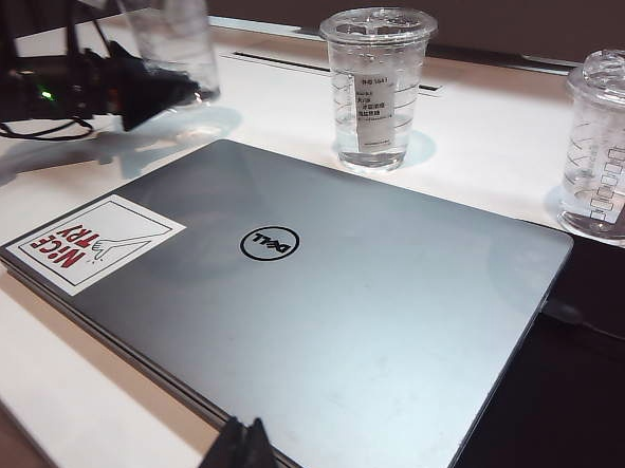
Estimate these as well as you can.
Query: What is the Euclidean distance from the gripper fingertips to the cup @ column 593, row 189? Answer in inches.
Result: 12.5 inches
